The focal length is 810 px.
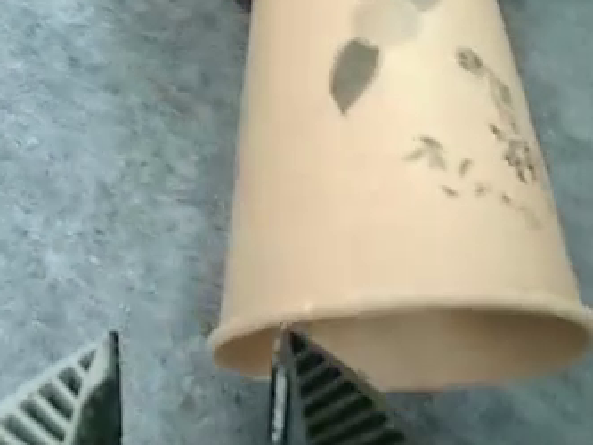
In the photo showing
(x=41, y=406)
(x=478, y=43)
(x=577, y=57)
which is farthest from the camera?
(x=577, y=57)

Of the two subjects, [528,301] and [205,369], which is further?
[205,369]

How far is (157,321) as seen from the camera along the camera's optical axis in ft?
0.57

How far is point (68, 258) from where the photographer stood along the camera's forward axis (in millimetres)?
173

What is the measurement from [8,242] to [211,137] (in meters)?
0.05

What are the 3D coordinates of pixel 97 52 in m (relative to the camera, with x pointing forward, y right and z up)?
(0.184, -0.046, 0.040)

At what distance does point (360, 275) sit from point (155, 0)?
9.9 centimetres

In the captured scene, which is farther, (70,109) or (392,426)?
(70,109)

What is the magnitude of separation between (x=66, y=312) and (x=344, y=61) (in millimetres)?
80

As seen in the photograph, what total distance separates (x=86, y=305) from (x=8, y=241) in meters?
0.02

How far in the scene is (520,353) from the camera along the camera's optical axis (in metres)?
0.16

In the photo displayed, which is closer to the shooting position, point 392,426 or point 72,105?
point 392,426

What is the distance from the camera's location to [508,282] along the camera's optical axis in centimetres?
12.7

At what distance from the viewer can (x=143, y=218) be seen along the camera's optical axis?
17.9 centimetres

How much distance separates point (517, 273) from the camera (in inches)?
5.06

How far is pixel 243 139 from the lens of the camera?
154mm

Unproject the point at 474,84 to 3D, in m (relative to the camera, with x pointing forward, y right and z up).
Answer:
(0.142, 0.030, 0.023)

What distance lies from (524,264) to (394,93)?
35 mm

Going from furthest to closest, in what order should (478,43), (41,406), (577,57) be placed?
(577,57) → (478,43) → (41,406)

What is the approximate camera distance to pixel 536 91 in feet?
0.66

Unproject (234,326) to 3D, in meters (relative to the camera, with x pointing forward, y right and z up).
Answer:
(0.134, -0.010, -0.017)

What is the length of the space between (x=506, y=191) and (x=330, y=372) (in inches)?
1.64

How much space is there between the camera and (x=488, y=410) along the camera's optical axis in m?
0.18
